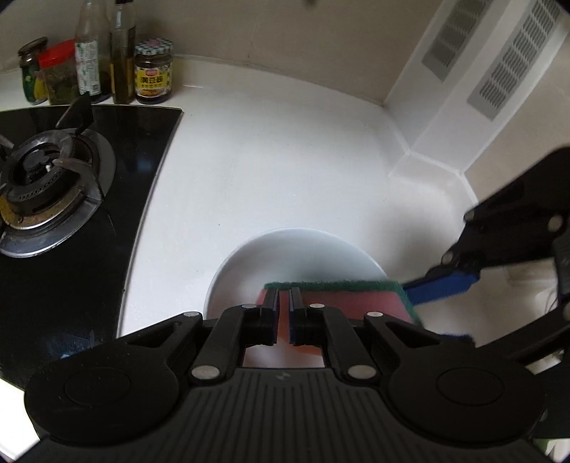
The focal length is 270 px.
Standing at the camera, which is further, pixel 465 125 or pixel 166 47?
pixel 465 125

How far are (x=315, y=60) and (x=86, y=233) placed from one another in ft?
1.441

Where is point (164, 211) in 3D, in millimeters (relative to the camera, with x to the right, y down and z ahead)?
(-132, -22, 270)

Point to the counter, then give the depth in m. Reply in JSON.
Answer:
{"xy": [267, 160], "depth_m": 0.358}

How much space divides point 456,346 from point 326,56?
1.565 feet

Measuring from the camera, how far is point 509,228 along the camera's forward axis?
0.092m

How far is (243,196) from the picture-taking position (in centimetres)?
31.3

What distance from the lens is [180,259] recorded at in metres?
0.248

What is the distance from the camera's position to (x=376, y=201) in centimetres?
38.2

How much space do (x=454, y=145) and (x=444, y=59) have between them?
15.2 centimetres

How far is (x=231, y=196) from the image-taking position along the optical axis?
0.307m

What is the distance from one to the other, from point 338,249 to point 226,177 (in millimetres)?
173

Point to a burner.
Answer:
[43, 189]

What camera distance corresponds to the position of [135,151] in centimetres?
29.5

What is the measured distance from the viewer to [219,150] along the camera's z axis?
0.343 metres

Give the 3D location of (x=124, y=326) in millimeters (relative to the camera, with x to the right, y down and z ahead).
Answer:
(-143, 84, 193)

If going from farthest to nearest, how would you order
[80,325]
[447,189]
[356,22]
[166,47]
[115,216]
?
[447,189] > [356,22] > [166,47] > [115,216] > [80,325]

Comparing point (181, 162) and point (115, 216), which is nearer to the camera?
point (115, 216)

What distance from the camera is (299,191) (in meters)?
0.345

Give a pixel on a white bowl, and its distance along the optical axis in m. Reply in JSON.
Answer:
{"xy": [296, 256], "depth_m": 0.230}
